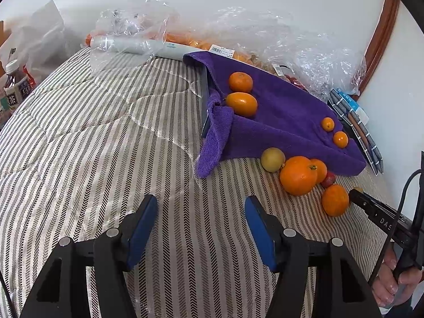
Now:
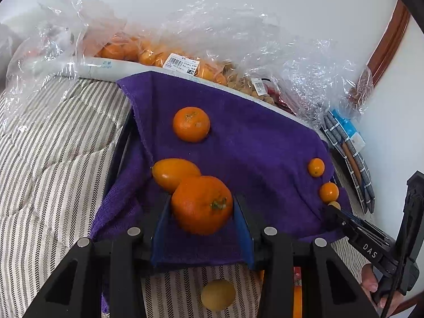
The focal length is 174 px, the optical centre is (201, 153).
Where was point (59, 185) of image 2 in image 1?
[155, 105]
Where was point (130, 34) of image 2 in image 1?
[180, 29]
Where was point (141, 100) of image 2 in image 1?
[209, 64]
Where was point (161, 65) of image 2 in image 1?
hidden
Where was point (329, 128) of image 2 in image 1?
[336, 103]
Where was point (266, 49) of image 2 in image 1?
[281, 43]
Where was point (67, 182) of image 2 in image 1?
[162, 104]
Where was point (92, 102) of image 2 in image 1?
[164, 69]
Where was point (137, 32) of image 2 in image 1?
[185, 29]
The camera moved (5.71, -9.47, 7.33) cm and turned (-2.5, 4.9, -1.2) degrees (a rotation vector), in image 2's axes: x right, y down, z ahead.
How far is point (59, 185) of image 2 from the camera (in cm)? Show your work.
Match in image 1: (155, 105)
Lens distortion: too large to triangulate
Estimated depth ≈ 11.5 cm
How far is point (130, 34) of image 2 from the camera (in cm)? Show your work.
Match in image 1: (180, 29)
Lens distortion: too large to triangulate
Estimated depth ≈ 26.4 cm
